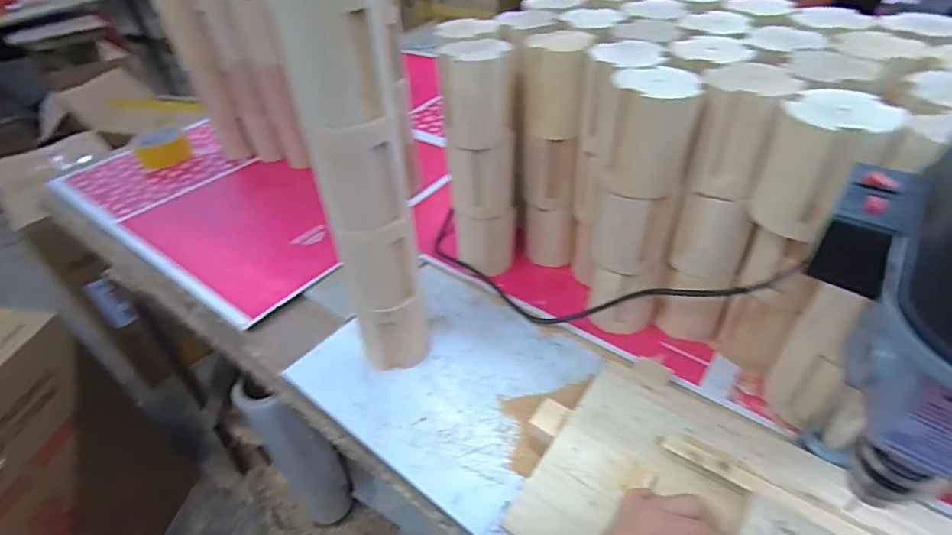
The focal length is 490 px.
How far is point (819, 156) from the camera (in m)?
0.37
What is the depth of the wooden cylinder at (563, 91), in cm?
57.1
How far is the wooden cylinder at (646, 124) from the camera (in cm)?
46.5
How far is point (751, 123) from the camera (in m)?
0.42
